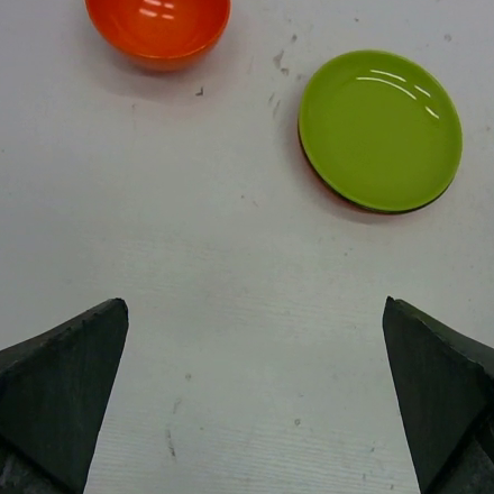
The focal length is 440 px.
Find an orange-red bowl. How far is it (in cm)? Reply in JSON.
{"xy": [164, 25], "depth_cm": 38.1}
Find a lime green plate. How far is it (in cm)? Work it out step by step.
Pixel: (378, 126)
Opposite edges: (305, 93), (456, 169)
Size in pixels = √((456 − 305)² + (169 − 93)²) = 169 px
Physical size ≈ 15.0 cm
Depth = focal length × physical size / size in pixels = 440 × 15.0 / 169 = 39.1 cm
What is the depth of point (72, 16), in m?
0.388
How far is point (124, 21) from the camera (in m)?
0.363
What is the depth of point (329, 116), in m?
0.391
